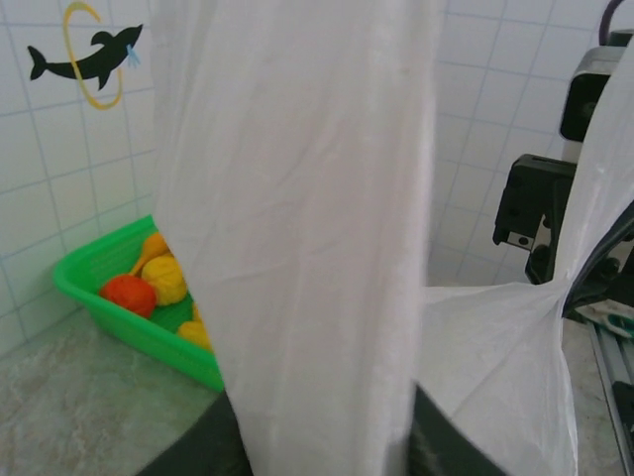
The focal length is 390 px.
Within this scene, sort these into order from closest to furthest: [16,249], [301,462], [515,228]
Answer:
[301,462]
[515,228]
[16,249]

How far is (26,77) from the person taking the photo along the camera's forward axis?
0.441 meters

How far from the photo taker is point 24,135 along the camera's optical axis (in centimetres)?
45.7

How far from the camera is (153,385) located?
47.3 cm

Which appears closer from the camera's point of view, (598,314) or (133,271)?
(133,271)

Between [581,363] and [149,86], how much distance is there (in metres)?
0.788

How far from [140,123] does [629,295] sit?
2.076ft

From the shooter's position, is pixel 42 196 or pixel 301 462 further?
pixel 42 196

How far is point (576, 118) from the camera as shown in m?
0.271

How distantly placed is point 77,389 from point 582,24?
2.779 ft

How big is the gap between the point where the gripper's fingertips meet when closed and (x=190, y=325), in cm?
45.1

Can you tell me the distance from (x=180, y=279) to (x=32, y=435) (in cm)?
24.6

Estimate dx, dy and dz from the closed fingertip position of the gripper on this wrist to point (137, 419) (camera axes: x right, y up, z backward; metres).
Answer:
(-0.202, -0.169, -0.337)

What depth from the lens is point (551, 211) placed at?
8.78 inches

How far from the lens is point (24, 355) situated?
494mm

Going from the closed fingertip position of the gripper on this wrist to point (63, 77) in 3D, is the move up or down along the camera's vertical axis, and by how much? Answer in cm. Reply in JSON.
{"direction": "up", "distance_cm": 23.5}

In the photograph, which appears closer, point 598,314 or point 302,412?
point 302,412

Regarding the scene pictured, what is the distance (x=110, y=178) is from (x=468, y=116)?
60.2cm

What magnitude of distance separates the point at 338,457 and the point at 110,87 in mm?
609

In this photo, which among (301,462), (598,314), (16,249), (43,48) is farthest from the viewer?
(598,314)

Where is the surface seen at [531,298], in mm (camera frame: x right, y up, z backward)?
(96, -26, -171)

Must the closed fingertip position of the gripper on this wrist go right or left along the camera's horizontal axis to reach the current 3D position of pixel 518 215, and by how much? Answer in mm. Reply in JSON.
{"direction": "right", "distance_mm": 127}

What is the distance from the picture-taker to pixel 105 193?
1.917 feet

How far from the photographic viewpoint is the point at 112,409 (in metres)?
0.440

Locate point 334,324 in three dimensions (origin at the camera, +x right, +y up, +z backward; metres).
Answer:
(0.004, -0.017, -0.077)

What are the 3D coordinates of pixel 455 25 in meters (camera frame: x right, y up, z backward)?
(0.229, 0.353, -0.633)

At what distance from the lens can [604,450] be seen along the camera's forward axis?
46.2cm
